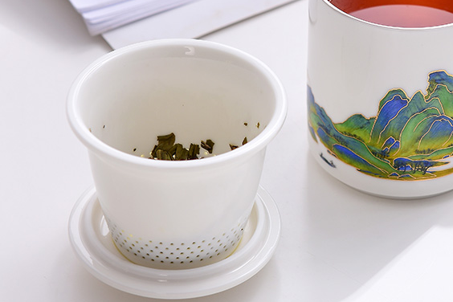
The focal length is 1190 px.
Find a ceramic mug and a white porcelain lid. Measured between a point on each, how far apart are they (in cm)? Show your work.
Ceramic mug: at (409, 71), depth ≈ 49.3 cm
White porcelain lid: at (173, 280), depth ≈ 47.7 cm
Gap in the image plane ≈ 12.7 cm
Depth gap = 49.3 - 47.7 = 1.6 cm
Straight-line distance = √(gap in the image plane² + depth gap²) = √(12.7² + 1.6²) = 12.8 cm
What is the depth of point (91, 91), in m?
0.477
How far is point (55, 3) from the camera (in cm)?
64.5
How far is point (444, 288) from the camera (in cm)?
50.5
